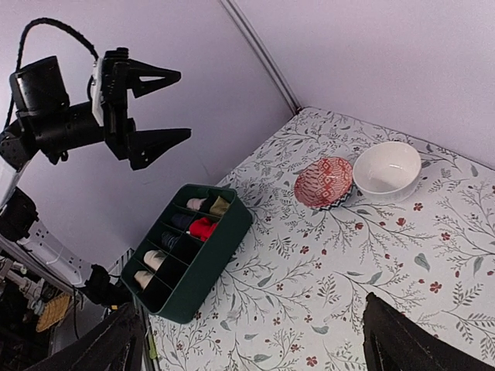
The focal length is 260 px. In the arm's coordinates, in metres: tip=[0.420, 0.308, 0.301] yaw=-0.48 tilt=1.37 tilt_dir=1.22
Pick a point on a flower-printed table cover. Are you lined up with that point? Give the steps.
Flower-printed table cover: at (282, 309)
Where the gripper would land if lowered straight down: below the image
Gap right in the image ~ -0.116 m
Gap up in the image ~ 0.139 m
Image right, in the arm's axes = (cos(yaw), sin(yaw)) = (cos(-0.48), sin(-0.48)) = (0.887, -0.462)
Image up, in the arm's axes = (-sin(yaw), cos(yaw)) = (0.462, 0.887)
Move = gap right * image right + gap up * image up = -0.116 * (0.887, -0.462) + 0.139 * (0.462, 0.887) = (-0.039, 0.177) m
Target = tip + move = (0.420, 0.308) + (-0.039, 0.177) = (0.381, 0.485) m
Length of the move = sqrt((-0.039)**2 + 0.177**2) = 0.181 m
Lined up (within 0.02 m)? 0.181 >= 0.02, so no
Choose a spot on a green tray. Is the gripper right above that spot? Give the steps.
Green tray: at (188, 273)
Where the gripper would land if lowered straight down: below the image
Gap right in the image ~ -0.264 m
Gap up in the image ~ 0.215 m
Image right, in the arm's axes = (cos(yaw), sin(yaw)) = (cos(-0.48), sin(-0.48)) = (0.887, -0.462)
Image up, in the arm's axes = (-sin(yaw), cos(yaw)) = (0.462, 0.887)
Move = gap right * image right + gap up * image up = -0.264 * (0.887, -0.462) + 0.215 * (0.462, 0.887) = (-0.135, 0.313) m
Target = tip + move = (0.420, 0.308) + (-0.135, 0.313) = (0.285, 0.621) m
Length of the move = sqrt((-0.135)**2 + 0.313**2) = 0.341 m
Lined up (within 0.02 m)? 0.341 >= 0.02, so no
